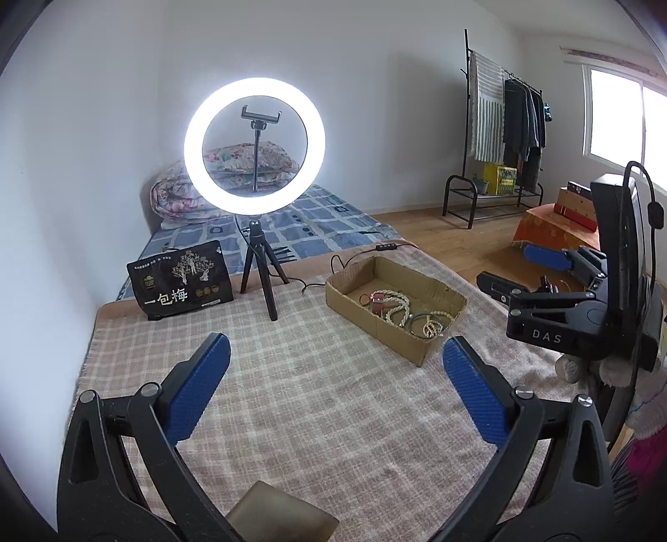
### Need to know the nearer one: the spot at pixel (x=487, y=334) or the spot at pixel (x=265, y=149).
spot at pixel (x=487, y=334)

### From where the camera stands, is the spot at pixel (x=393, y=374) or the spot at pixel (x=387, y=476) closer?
spot at pixel (x=387, y=476)

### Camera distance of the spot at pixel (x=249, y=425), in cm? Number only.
30.3

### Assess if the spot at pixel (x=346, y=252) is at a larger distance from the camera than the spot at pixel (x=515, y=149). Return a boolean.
False

